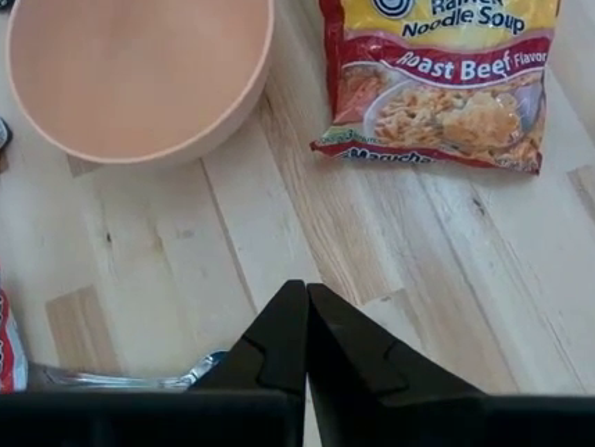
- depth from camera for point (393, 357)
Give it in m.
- 0.068 meters
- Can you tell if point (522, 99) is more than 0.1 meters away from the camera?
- Yes
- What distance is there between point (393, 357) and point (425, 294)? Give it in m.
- 0.209 meters
